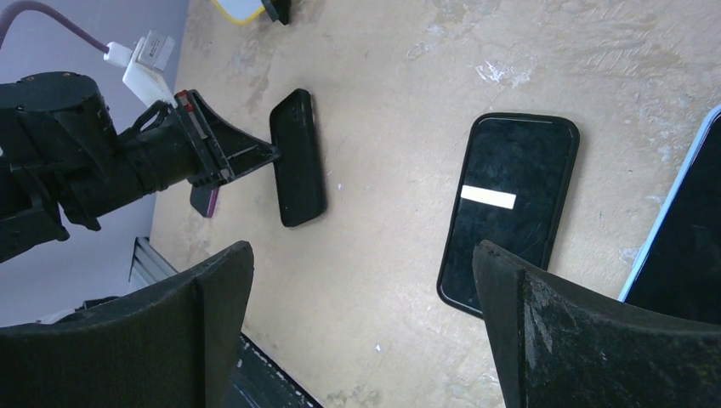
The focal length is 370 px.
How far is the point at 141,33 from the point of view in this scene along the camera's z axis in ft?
2.125

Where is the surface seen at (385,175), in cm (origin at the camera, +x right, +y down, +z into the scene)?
(1.7, -3.3, 35.0)

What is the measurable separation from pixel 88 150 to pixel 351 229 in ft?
0.754

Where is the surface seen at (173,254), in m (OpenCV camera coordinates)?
(-0.343, 0.078, 0.648)

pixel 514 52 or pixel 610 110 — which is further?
pixel 514 52

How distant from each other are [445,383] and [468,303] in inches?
2.96

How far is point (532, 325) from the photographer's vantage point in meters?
0.096

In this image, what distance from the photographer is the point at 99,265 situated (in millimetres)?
717

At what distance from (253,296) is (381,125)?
282 mm

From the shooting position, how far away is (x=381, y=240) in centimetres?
34.9

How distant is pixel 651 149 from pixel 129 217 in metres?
0.826

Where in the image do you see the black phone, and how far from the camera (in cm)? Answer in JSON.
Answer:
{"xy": [508, 212], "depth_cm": 26.3}

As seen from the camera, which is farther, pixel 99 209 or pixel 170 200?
pixel 170 200

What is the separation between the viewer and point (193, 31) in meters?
0.639

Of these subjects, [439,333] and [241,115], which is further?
[241,115]

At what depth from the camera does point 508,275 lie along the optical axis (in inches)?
4.43

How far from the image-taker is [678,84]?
0.700 ft

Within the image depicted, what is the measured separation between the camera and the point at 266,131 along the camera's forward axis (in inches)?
18.88
